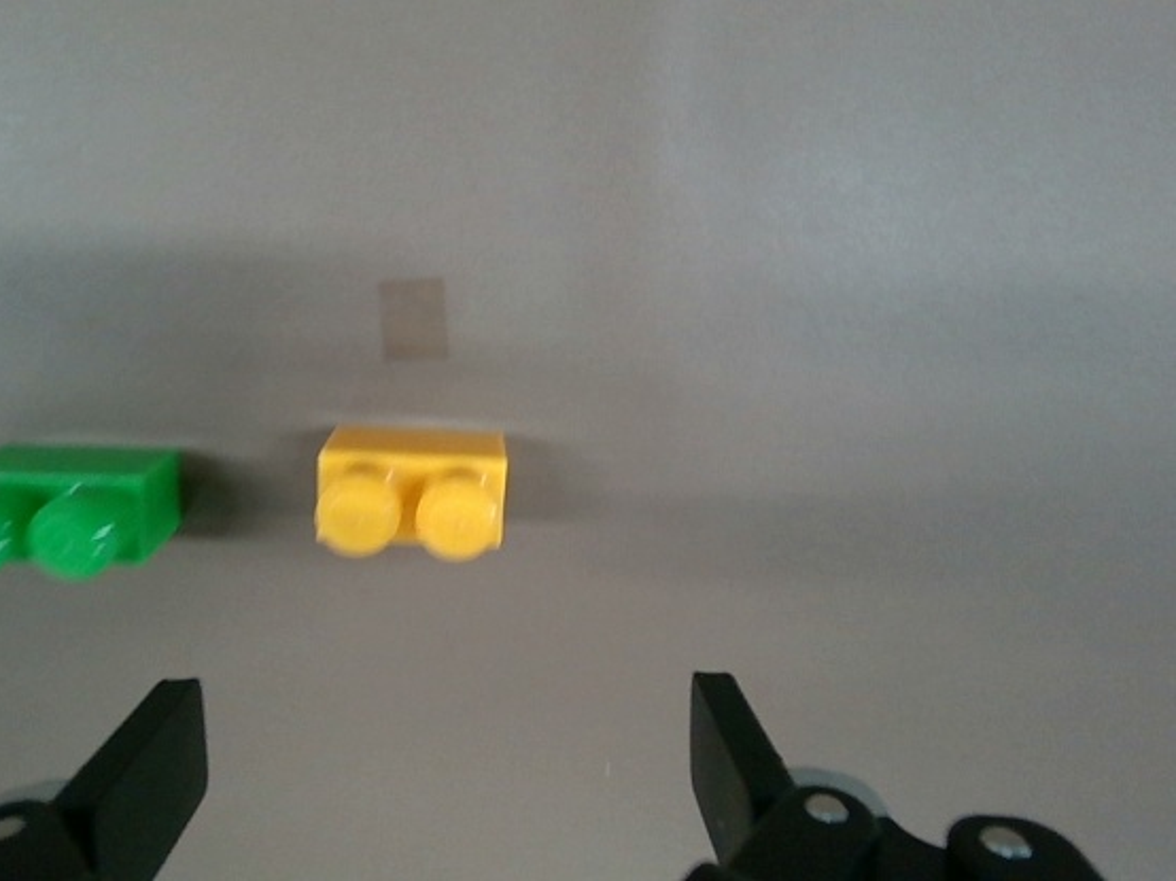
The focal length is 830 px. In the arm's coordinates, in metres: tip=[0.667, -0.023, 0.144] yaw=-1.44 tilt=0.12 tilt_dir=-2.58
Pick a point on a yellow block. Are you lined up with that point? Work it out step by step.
Yellow block: at (412, 493)
Going straight down, the gripper lands at: (455, 517)
Error right in the picture: about -0.014 m
Error up in the picture: about 0.002 m
Picture right, in the arm's axes = (cos(yaw), sin(yaw)) = (cos(-1.44), sin(-1.44)) = (0.130, -0.991)
Picture up, in the arm's axes = (-sin(yaw), cos(yaw)) = (0.991, 0.130)
Move = error right * picture right + error up * picture up = -0.014 * (0.130, -0.991) + 0.002 * (0.991, 0.130) = (0.000, 0.014) m
Target = tip + move = (0.667, -0.023) + (0.000, 0.014) = (0.667, -0.009) m
Distance to move = sqrt(0.000^2 + 0.014^2) = 0.014 m
Lined up (within 0.02 m)? 0.014 < 0.02, so yes
